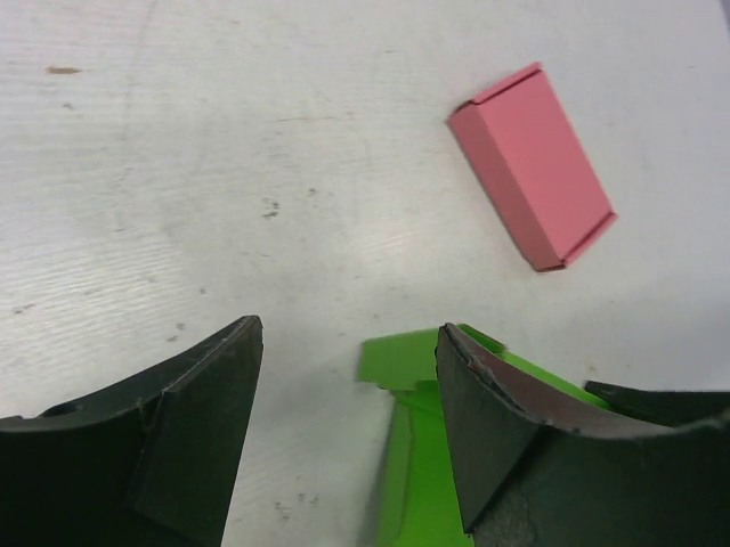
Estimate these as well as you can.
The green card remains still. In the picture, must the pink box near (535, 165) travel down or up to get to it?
down
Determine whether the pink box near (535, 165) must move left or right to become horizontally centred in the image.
left
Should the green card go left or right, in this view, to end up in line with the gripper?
left
